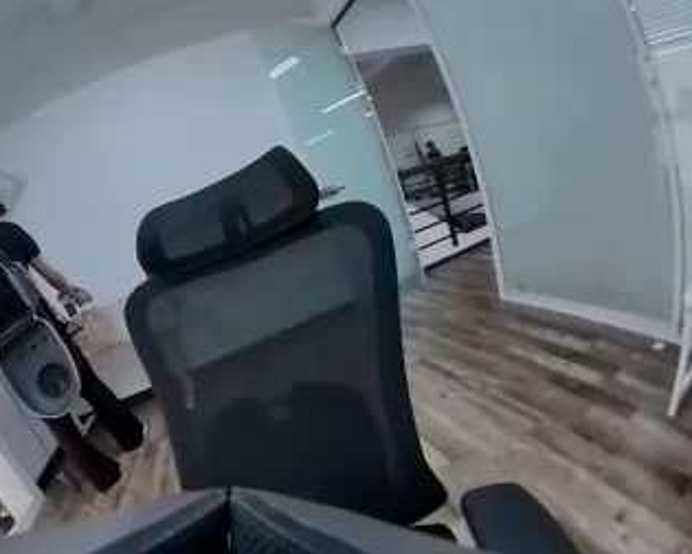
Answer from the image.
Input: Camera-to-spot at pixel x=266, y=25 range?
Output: Around 2.40 meters.
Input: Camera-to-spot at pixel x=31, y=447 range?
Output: Around 1.25 meters.
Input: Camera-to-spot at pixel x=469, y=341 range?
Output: Around 1.91 meters.
